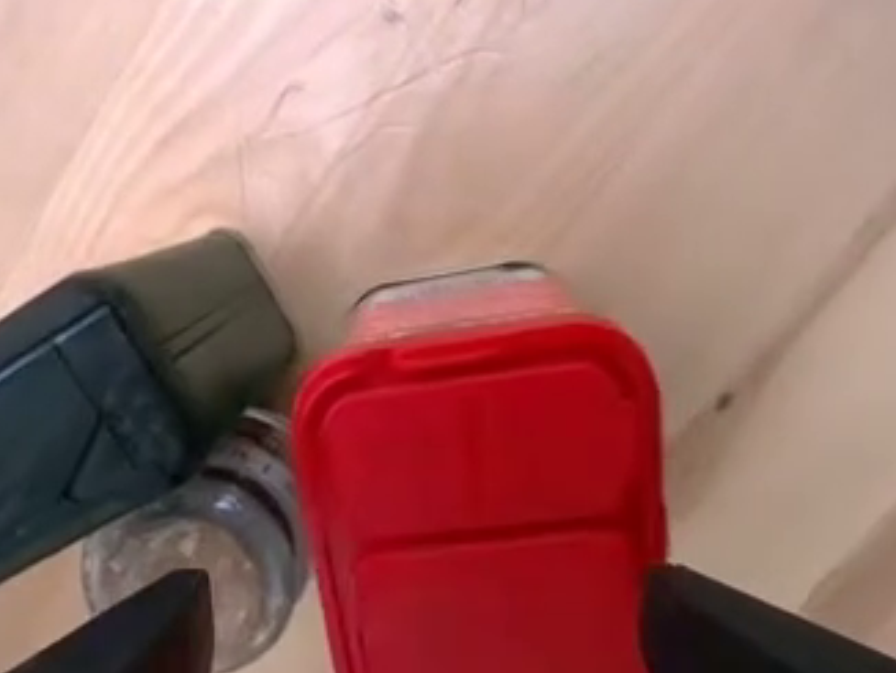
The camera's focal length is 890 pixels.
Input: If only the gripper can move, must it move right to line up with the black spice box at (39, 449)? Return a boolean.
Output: False
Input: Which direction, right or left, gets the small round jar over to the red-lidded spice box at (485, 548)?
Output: Right
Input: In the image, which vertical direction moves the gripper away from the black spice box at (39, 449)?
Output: Down
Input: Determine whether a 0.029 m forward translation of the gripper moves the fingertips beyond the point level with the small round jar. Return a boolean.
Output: False
